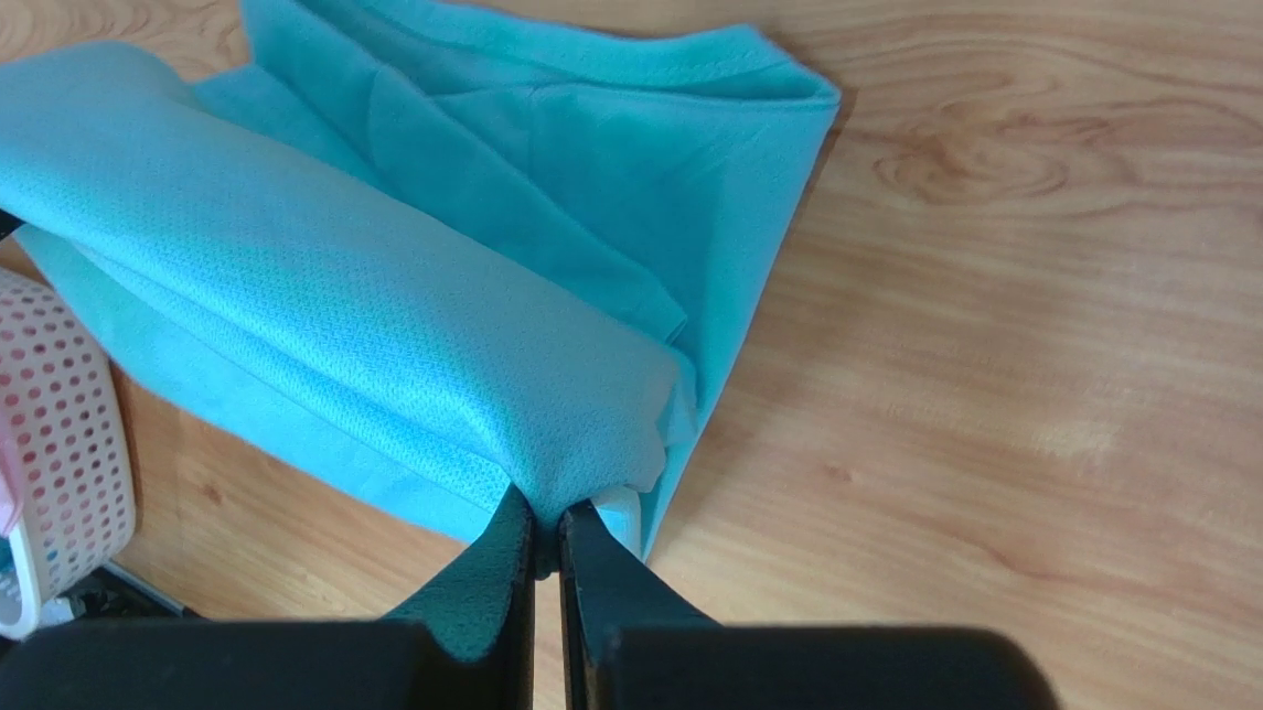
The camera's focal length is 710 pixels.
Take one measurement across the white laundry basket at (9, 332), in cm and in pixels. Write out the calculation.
Physical size ~ 20.5 cm
Edge pixels: (4, 270), (54, 596)
Size in the image = sqrt((54 - 4)**2 + (596 - 270)**2) = 330 px
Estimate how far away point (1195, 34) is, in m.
0.162
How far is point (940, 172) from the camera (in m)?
0.196
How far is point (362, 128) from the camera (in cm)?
26.0
